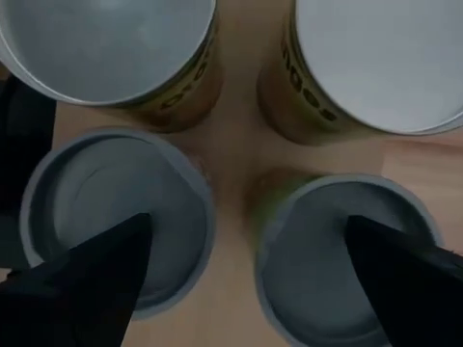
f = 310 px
Q: how much do we translate the arm in the plane normal to the approach direction to target the dull grey lid at column 316, row 307
A) right: 2.4 cm and up: 3.1 cm
B) right: 2.4 cm and down: 3.1 cm
C) left: 2.4 cm and down: 3.1 cm
D) left: 2.4 cm and up: 3.1 cm
A: B
Q: Quick one: lateral offset from the jaws to the can at column 383, row 66?
A) left: 3.5 cm
B) right: 3.5 cm
A: B
Q: in gripper frame, up/down to the can at column 383, row 66?
A) down: 5.5 cm
B) up: 5.5 cm
A: B
